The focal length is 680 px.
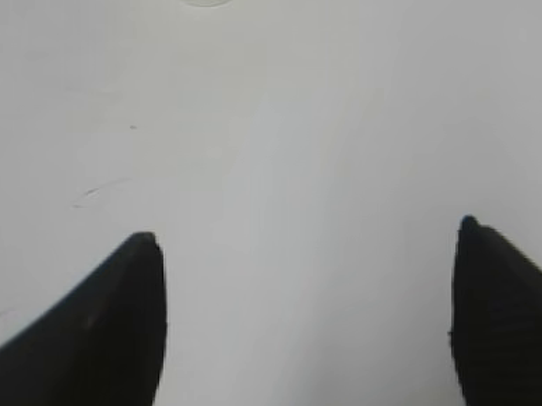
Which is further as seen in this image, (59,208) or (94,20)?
(94,20)

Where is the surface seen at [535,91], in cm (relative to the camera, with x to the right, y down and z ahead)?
(15.6, -6.6, 39.3)

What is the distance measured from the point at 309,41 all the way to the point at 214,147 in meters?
0.097

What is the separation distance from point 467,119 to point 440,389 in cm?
15.4

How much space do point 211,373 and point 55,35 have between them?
0.806 feet

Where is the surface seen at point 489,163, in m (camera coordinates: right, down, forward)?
(0.121, -0.021, 0.373)

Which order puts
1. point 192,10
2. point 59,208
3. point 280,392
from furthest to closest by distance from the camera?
point 192,10, point 59,208, point 280,392

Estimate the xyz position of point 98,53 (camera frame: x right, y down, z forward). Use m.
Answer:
(-0.109, -0.095, 0.435)

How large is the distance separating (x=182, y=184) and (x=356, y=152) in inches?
3.89

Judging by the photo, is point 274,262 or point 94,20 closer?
point 274,262

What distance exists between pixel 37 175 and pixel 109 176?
0.134 ft

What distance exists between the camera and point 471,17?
0.425 metres

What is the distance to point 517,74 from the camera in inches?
15.76

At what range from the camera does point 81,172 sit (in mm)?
393

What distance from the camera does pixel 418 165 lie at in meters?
0.376

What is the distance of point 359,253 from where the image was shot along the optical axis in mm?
354

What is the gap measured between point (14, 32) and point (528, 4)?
33.5 cm

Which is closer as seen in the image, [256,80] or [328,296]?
[328,296]

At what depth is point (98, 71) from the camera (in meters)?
0.428

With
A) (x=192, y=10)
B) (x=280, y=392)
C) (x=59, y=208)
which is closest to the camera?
(x=280, y=392)

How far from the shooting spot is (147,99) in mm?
414

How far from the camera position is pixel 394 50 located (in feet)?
1.369

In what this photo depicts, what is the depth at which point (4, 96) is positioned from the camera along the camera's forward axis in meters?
0.424
